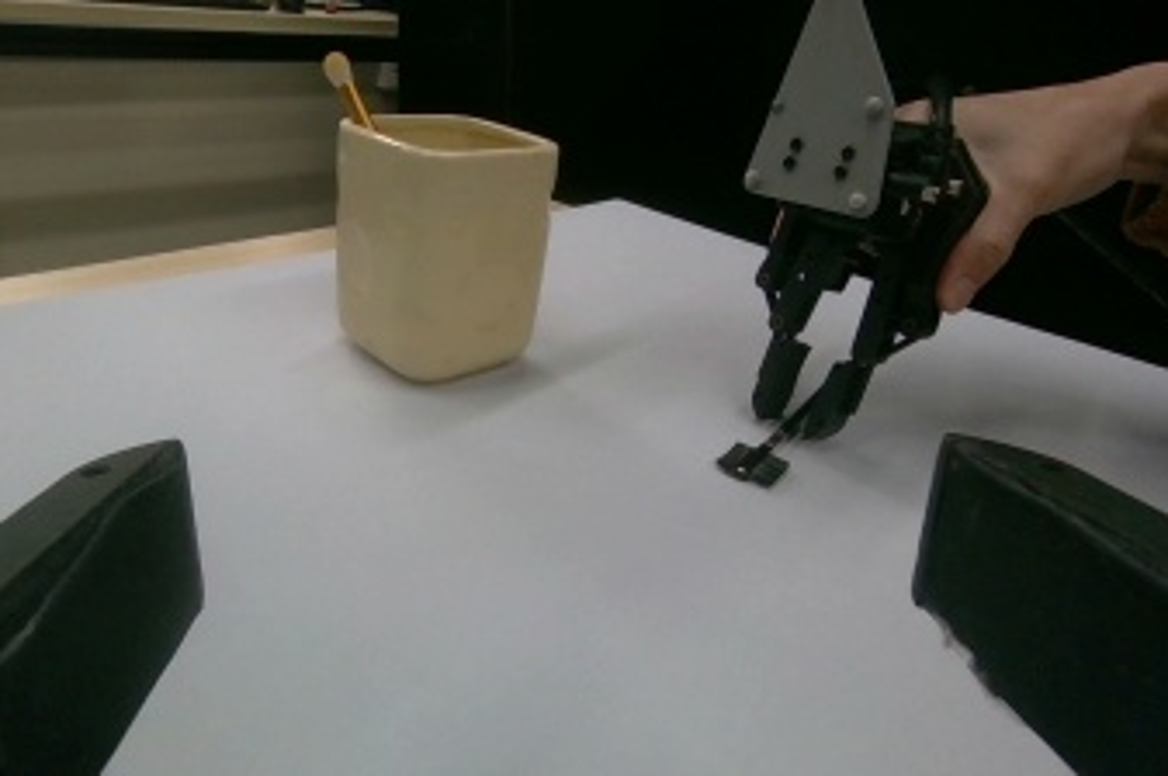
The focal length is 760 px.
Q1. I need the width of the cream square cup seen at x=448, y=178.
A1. about 9.9 centimetres

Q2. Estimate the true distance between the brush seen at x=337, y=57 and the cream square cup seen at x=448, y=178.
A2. about 8.4 centimetres

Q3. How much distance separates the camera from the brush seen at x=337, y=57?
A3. about 33.3 centimetres

